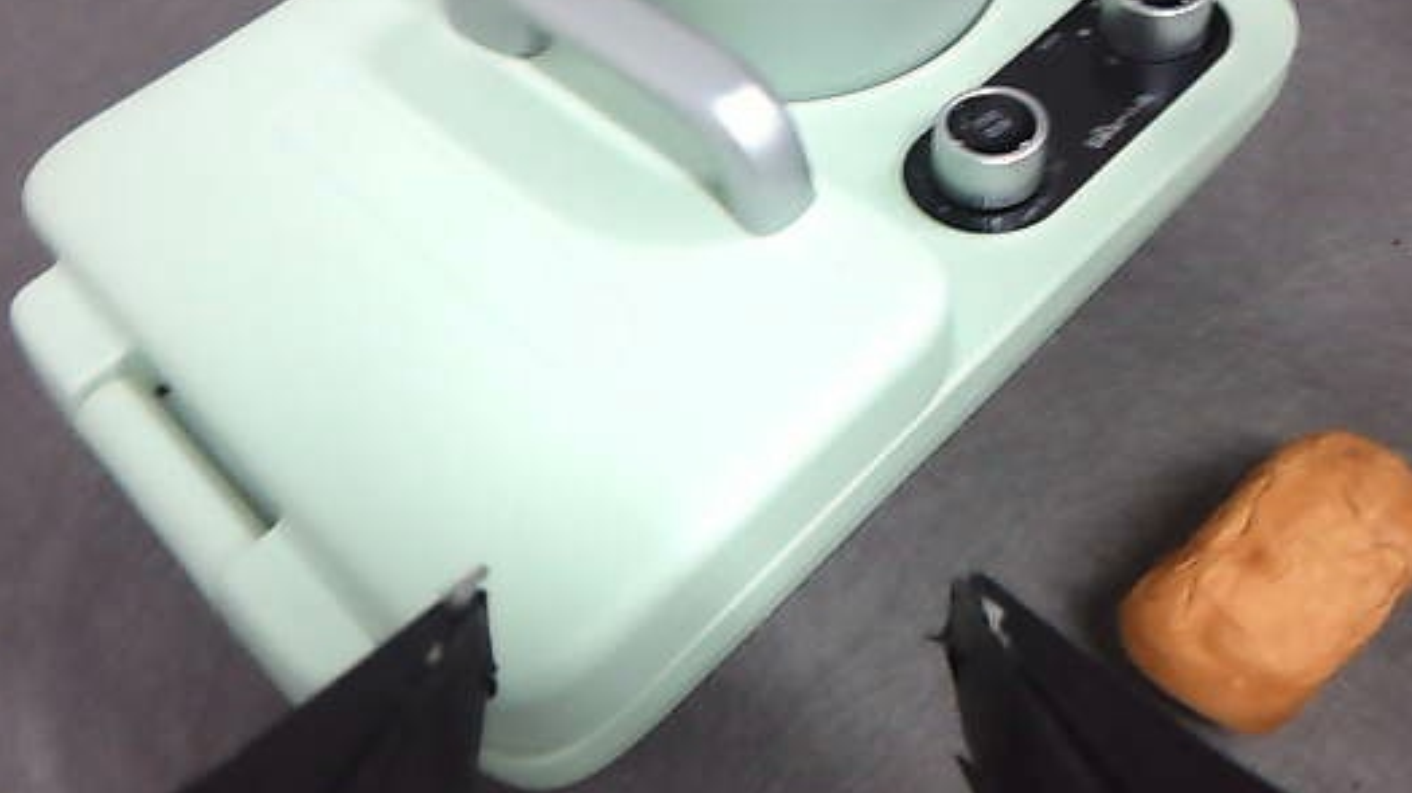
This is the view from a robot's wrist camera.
In the picture, is moving to the orange-brown potato at 1286,581 from the centre a move away from or towards the right edge?
Answer: towards
Dragging the flat mint-green griddle cover at 474,286 to the left in the image: away from the centre or toward the centre?
Answer: away from the centre
